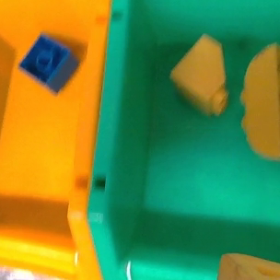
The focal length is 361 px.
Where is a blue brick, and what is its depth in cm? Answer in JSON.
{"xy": [48, 62], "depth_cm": 26.9}
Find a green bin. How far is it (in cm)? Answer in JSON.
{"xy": [212, 182], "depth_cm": 22.5}
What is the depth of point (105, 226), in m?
0.166
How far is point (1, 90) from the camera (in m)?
0.285
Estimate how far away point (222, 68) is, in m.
0.208
